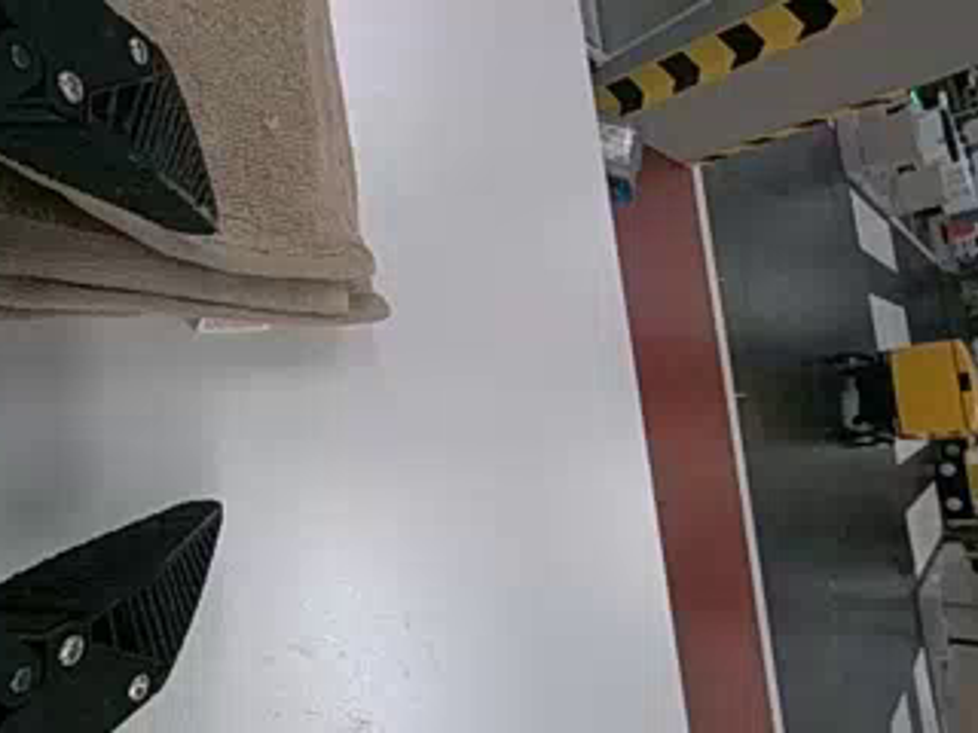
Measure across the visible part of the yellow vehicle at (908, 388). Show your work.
Real size ≈ 53.2 cm
Edges: (904, 349), (915, 437)
Apparent size = sqrt((915 - 904)^2 + (437 - 349)^2) = 89 px
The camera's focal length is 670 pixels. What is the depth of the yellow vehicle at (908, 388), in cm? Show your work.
Distance from the camera = focal length * real size / apparent size = 670 * 53.2 / 89 = 400.5 cm
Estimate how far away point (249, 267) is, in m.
0.221
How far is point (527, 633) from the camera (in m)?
0.324
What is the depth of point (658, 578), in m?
0.428
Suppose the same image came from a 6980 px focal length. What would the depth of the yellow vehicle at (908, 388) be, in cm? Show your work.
Distance from the camera = focal length * real size / apparent size = 6980 * 53.2 / 89 = 4172.3 cm
